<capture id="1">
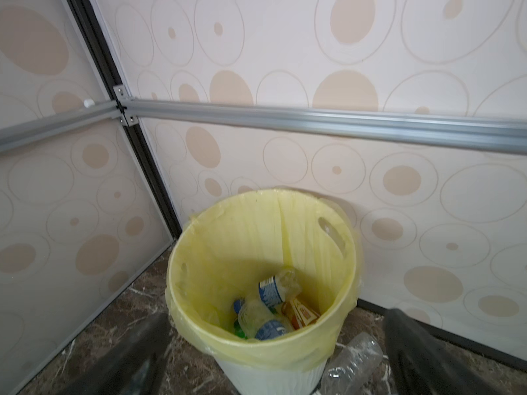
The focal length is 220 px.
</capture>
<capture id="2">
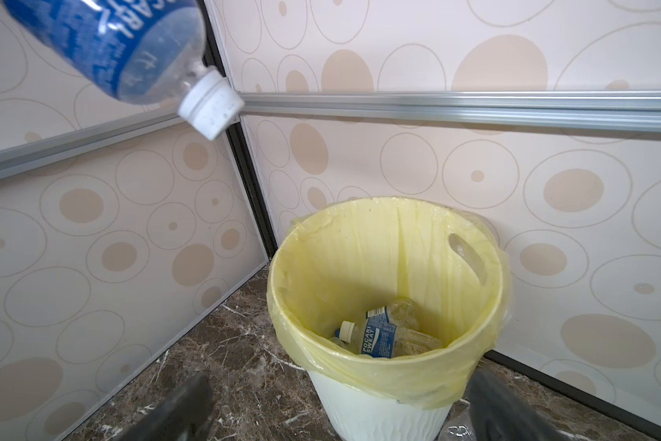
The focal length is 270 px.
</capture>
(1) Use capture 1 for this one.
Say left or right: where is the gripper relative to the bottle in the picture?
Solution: left
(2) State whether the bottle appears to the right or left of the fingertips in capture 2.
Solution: left
